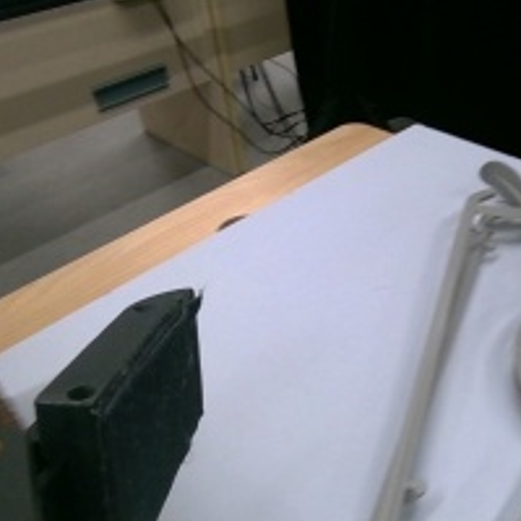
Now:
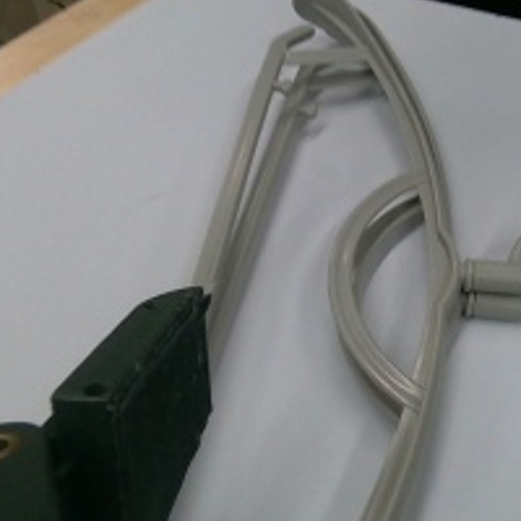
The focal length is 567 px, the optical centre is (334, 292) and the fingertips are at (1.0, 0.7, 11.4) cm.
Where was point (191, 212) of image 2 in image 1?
[408, 302]
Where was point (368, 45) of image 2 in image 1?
out of view
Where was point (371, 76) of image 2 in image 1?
out of view
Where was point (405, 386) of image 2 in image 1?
out of view
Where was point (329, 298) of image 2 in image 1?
[513, 363]
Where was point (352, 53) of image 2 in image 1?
out of view
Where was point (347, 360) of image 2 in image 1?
[520, 402]
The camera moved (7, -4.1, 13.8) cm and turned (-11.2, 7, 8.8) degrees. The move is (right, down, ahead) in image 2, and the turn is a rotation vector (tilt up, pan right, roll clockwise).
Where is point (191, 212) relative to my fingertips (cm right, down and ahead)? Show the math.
Same point in image 1: (408, 302)
Lens distortion: small
Corrected for the turn = (408, 302) rotated by (11.2, -7, -8.8) degrees = (331, 184)
Parallax in x = 331 - 191 = 140 px
Pixels from centre = 331 - 334 = -3 px
Depth = (focal length * move right - pixels from centre * move ahead) / parallax = (567 * 7 - (-3) * 13.8) / 140 = (3969 - (-41.4)) / 140 = 4010.4 / 140 = 28.6 cm
Right of the camera = (x - centre x) * depth / focal length = (191 - 334) * 28.6 / 567 = -7.2 cm
Down from the camera = (y - centre y) * depth / focal length = (212 - 292) * 28.6 / 567 = -4.0 cm
Offset = (right, down, depth) - fingertips = (-7.2, -4.0, 28.6) - (1.0, 0.7, 11.4) = (-8.2, -4.7, 17.2) cm
Between the fingers? no
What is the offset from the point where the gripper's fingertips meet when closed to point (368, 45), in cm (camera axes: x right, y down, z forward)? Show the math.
Same point in image 1: out of view, so can't triangulate
Estimated depth ≈ 32.5 cm
Right of the camera = (x - centre x) * depth / focal length = (368 - 334) * 32.5 / 567 = 1.9 cm
Down from the camera = (y - centre y) * depth / focal length = (45 - 292) * 32.5 / 567 = -14.2 cm
Offset = (right, down, depth) - fingertips = (1.9, -14.2, 32.5) - (1.0, 0.7, 11.4) = (0.9, -14.9, 21.1) cm
Between the fingers? no
